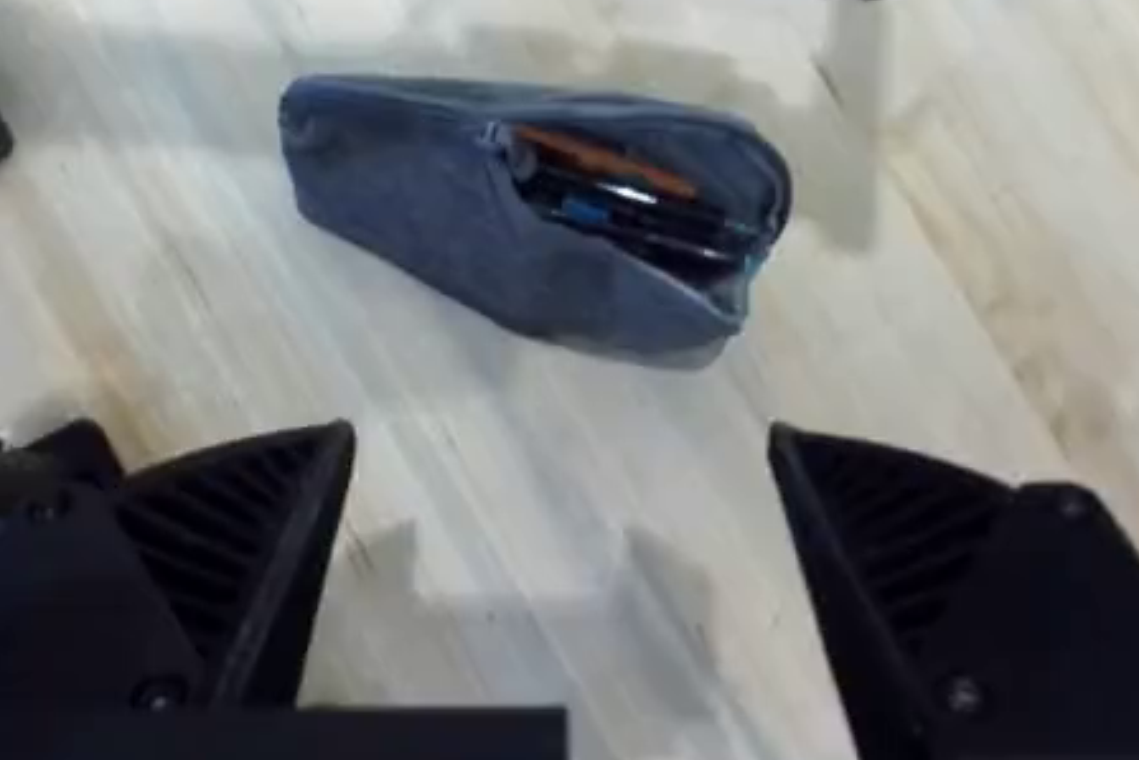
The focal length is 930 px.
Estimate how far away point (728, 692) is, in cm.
45.0
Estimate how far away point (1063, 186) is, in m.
0.514
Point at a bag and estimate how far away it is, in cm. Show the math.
Pixel: (489, 240)
Endpoints: (284, 158), (768, 255)
Size in the image = √((768 − 284)² + (255 − 158)²) = 494 px
Real size ≈ 22.8 cm
Depth = focal length × real size ÷ size in the image = 930 × 22.8 ÷ 494 = 42.9 cm
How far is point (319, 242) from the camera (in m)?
0.454
